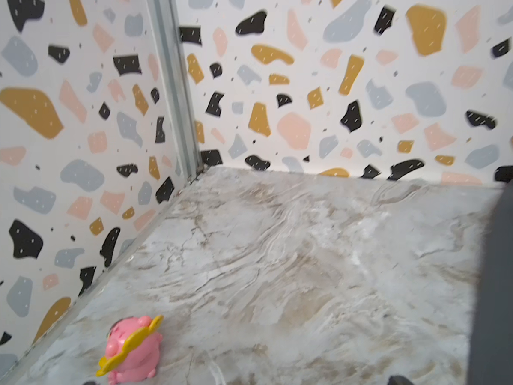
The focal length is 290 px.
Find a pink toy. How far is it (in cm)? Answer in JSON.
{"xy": [129, 362], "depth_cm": 20.2}
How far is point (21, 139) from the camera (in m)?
0.293
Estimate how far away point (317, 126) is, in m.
0.475
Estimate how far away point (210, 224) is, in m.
0.394
